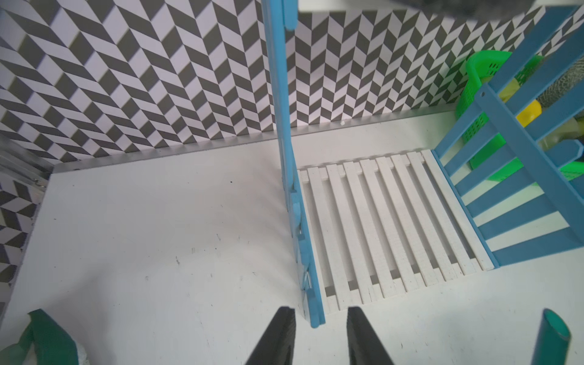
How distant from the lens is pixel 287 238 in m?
0.319

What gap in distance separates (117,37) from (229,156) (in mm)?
200

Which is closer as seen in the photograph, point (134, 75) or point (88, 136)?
point (134, 75)

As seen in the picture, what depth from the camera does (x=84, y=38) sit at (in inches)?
9.68

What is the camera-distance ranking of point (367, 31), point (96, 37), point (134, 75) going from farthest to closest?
1. point (367, 31)
2. point (134, 75)
3. point (96, 37)

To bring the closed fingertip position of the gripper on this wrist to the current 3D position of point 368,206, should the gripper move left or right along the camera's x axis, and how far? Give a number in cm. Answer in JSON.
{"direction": "right", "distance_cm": 10.8}

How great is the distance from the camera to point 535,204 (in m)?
0.245

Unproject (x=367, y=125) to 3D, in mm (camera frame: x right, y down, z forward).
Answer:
(134, -134, 440)

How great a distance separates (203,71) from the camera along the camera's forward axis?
1.018ft

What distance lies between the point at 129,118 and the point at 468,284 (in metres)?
0.588

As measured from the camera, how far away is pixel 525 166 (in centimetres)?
24.4

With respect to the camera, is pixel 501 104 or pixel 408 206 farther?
pixel 408 206

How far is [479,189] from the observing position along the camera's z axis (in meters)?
0.380

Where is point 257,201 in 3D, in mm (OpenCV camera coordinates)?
(-81, 15, 348)

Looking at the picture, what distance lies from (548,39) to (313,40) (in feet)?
0.886

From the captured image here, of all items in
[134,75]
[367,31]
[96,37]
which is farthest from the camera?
[367,31]

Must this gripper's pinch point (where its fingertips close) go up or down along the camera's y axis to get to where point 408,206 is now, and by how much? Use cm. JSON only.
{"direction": "up", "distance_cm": 2.7}

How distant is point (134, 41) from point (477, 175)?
0.507m

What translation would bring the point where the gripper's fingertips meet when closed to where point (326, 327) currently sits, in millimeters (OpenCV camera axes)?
(27, 117, 176)

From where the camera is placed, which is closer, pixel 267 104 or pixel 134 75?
pixel 134 75

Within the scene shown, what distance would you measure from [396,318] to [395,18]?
0.422 metres

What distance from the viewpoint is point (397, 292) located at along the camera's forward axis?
0.966 ft

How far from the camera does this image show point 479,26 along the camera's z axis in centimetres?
37.8

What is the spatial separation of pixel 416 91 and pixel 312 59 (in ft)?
0.830

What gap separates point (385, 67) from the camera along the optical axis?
38.3 centimetres

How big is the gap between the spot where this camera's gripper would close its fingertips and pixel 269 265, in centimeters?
21.9

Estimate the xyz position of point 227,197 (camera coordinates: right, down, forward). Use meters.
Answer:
(-0.133, 0.009, 0.350)
